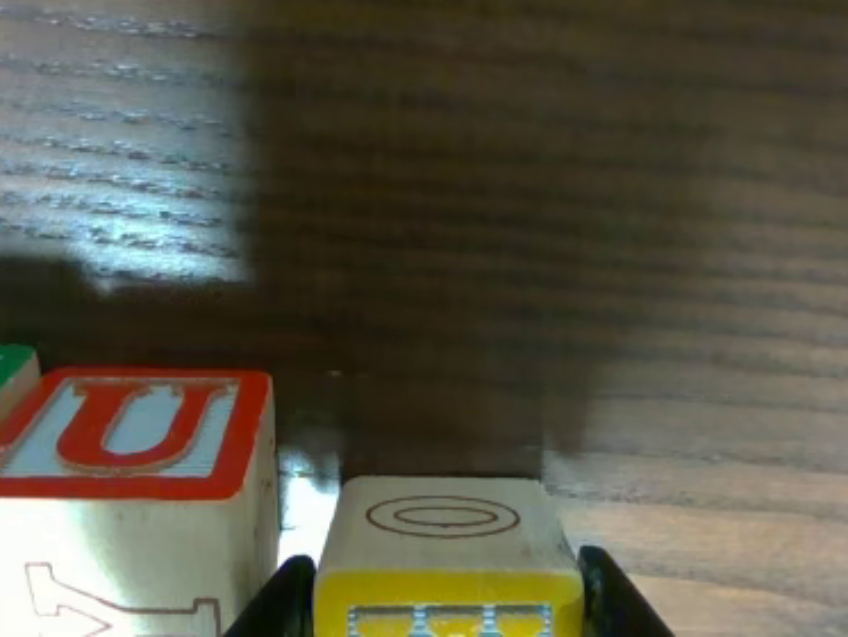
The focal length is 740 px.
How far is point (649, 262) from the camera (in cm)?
9.8
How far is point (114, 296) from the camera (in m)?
0.10
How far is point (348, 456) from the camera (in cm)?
10.8
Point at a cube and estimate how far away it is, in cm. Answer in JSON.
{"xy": [449, 585], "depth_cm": 8.1}
